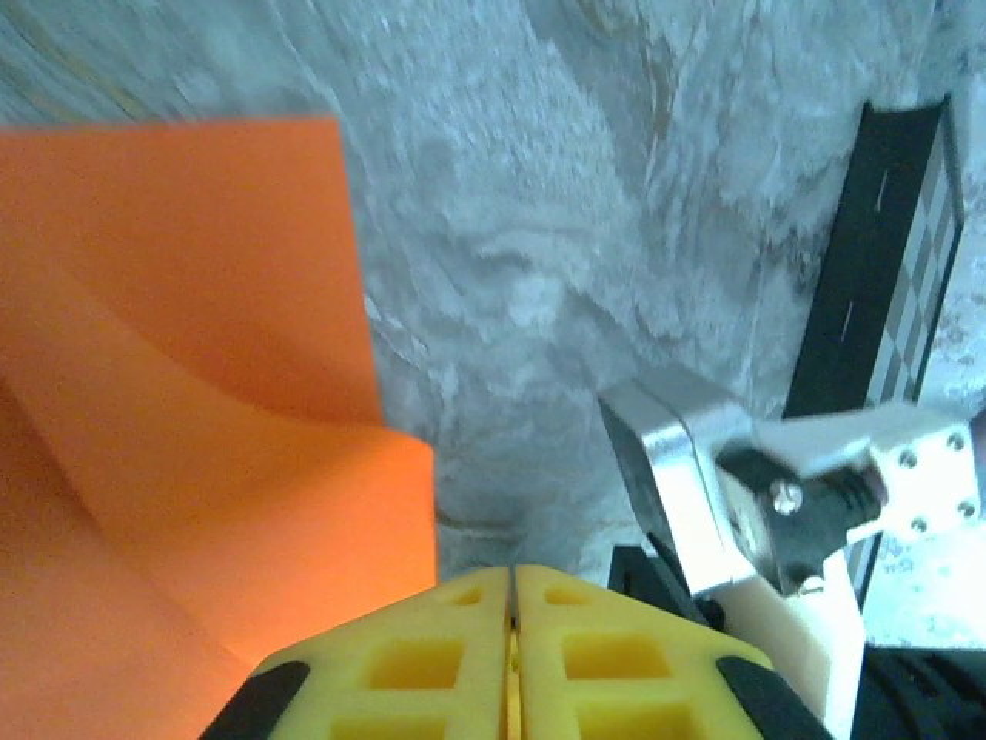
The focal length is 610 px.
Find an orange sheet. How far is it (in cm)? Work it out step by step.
Pixel: (241, 507)
Endpoints: (23, 429), (385, 429)
Size in pixels = 385 − 23 = 362 px
Real size ≈ 6.6 cm
Depth = focal length × real size / size in pixels = 610 × 6.6 / 362 = 11.1 cm
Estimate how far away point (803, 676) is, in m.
0.124
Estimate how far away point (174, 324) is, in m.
0.101
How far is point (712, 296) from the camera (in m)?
0.255
